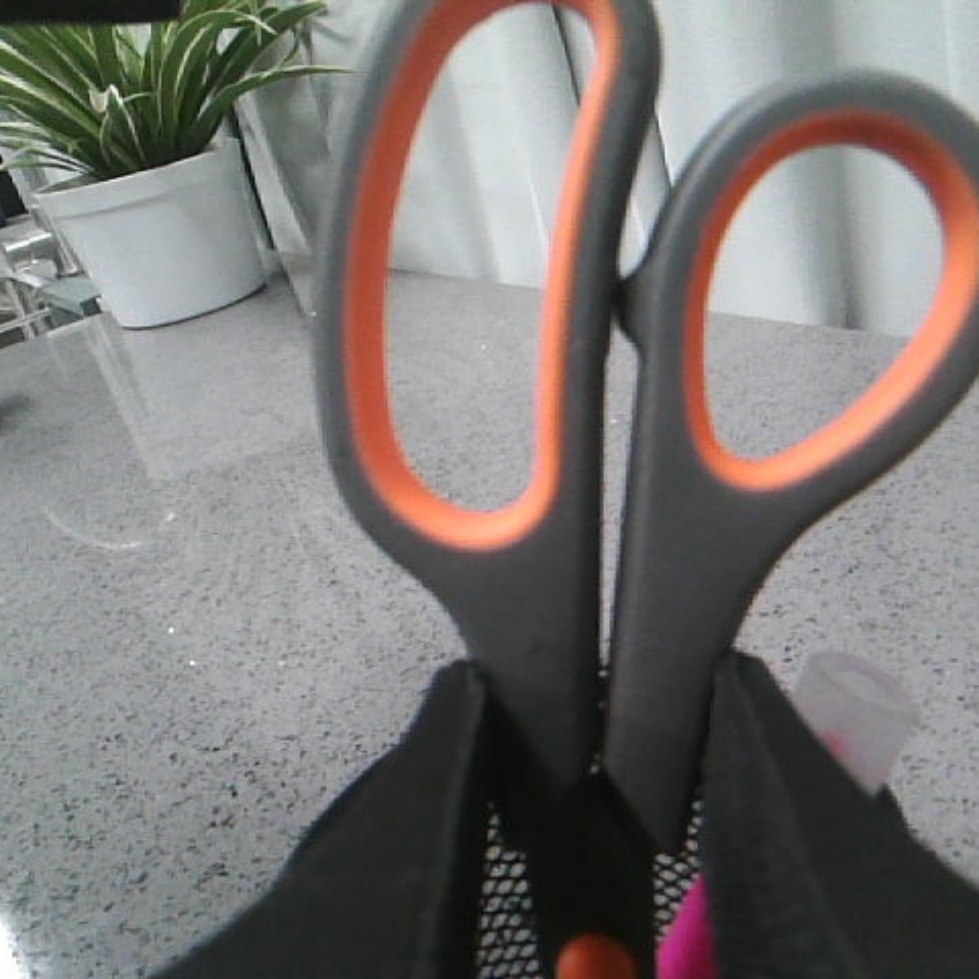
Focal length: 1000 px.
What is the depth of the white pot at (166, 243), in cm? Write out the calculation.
Actual size: about 12.4 cm
Opposite edges: (138, 175), (175, 319)
Size in the image = sqrt((175 - 138)^2 + (319 - 175)^2) = 149 px
Depth = focal length * actual size / size in the image = 1000 * 12.4 / 149 = 83.2 cm
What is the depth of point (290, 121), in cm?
93.6
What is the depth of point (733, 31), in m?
0.516
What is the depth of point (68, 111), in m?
0.819
